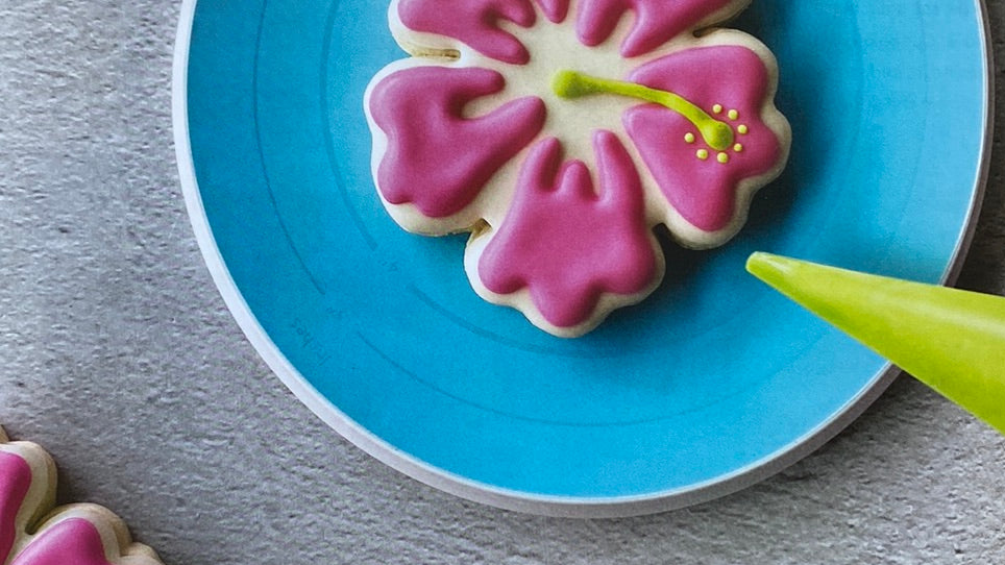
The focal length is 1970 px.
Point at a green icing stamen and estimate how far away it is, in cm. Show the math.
Pixel: (646, 96)
Edge pixels: (556, 73), (734, 134)
Size in pixels = sqrt((734 - 556)^2 + (134 - 73)^2) = 188 px
Actual size: about 3.1 cm
Depth = focal length * actual size / size in pixels = 1970 * 3.1 / 188 = 32.5 cm
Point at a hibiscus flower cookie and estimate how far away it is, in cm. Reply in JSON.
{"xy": [573, 90], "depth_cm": 32.8}
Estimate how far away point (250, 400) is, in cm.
35.1
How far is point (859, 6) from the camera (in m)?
0.34
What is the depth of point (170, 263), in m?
0.35
